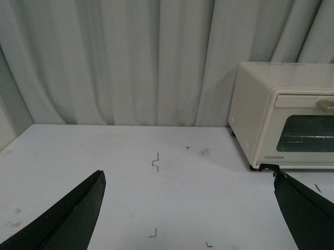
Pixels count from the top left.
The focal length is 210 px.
Q1. The oven located at (284, 125) closer than 100 centimeters to the fingertips?
A1. Yes.

